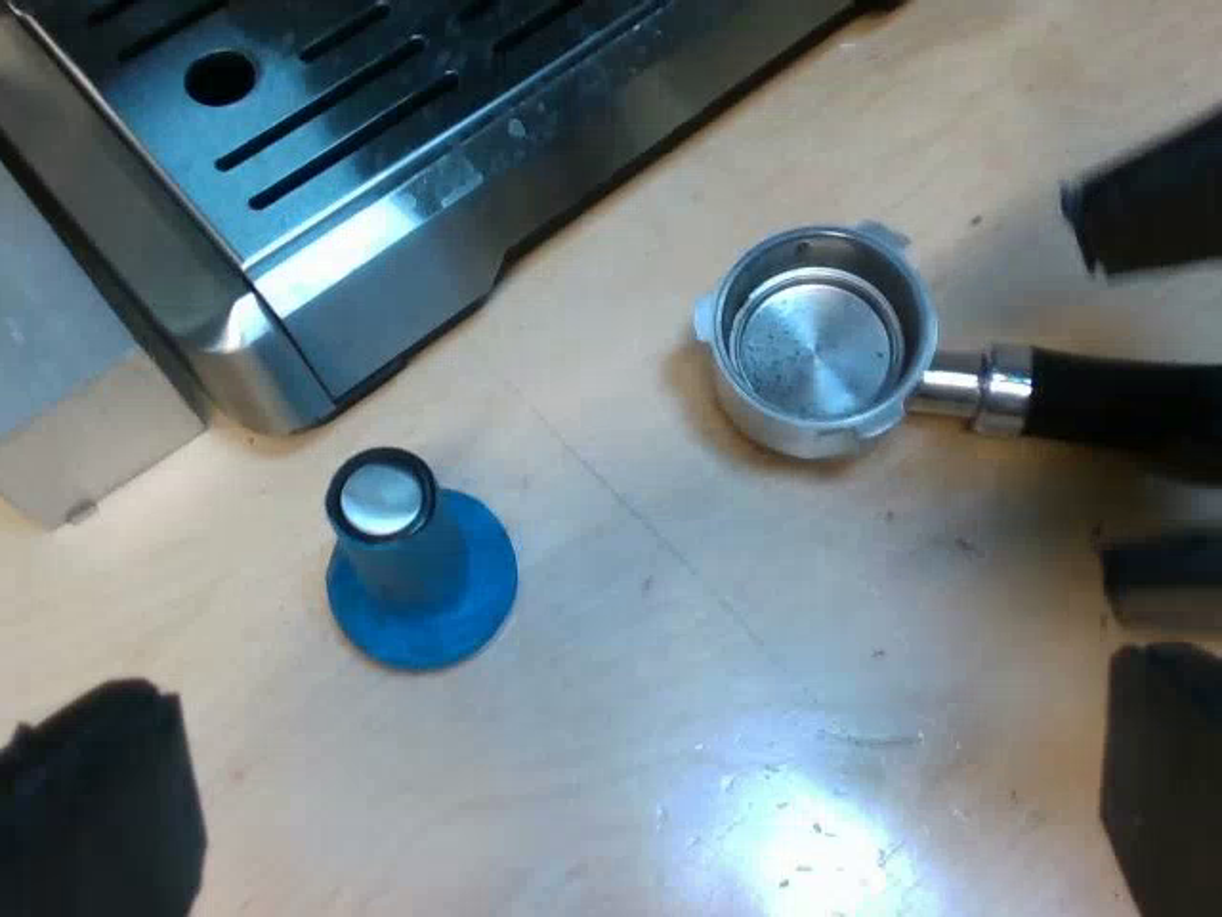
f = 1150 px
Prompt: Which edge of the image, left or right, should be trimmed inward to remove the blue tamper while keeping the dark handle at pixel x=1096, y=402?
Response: Left

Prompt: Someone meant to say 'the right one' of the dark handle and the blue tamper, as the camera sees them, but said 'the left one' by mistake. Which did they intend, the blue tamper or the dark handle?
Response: The dark handle

